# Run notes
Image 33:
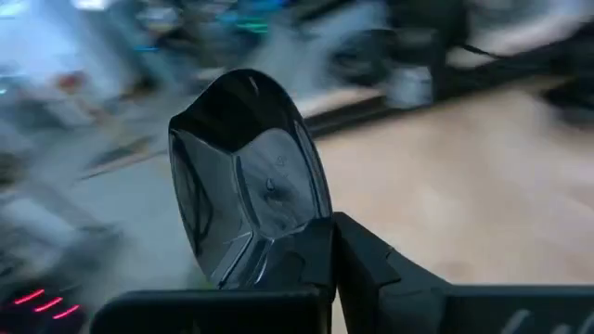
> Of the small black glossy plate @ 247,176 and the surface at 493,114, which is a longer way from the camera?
The surface at 493,114.
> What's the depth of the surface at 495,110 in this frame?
42.6 cm.
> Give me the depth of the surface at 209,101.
14.1 cm.
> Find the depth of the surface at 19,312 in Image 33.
172.0 cm.
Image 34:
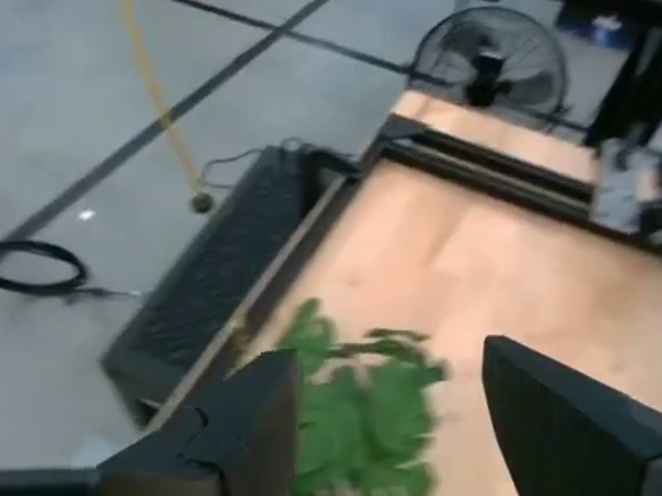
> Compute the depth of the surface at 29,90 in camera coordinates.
220.1 cm.
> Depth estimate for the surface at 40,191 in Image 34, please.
179.7 cm.
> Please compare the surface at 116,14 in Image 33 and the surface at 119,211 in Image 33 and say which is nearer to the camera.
The surface at 119,211 in Image 33.
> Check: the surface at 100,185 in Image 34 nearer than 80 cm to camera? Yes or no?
No.
